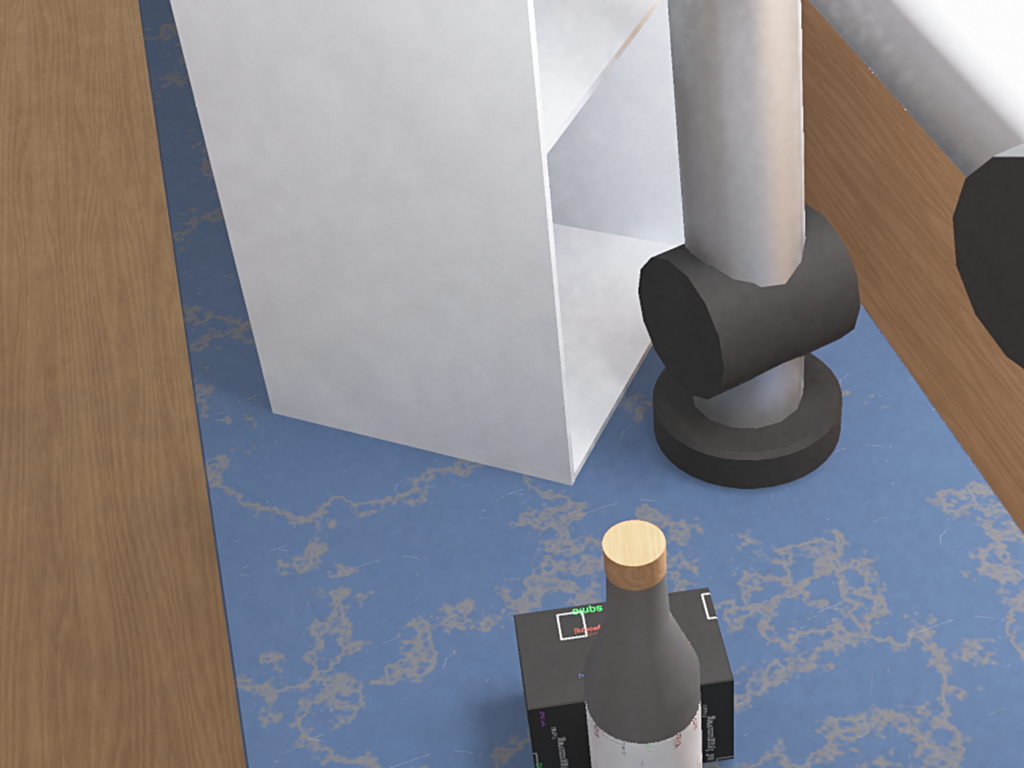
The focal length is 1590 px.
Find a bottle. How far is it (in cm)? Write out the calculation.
Location: (641, 663)
Opposite edges: (591, 645), (689, 643)
Size in pixels = sqrt((689 - 591)^2 + (645 - 643)^2) = 98 px
Physical size ≈ 4.9 cm
Depth = focal length * physical size / size in pixels = 1590 * 4.9 / 98 = 79.5 cm
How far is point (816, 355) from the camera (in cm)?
120.9
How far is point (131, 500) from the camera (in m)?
2.534
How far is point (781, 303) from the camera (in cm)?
103.0
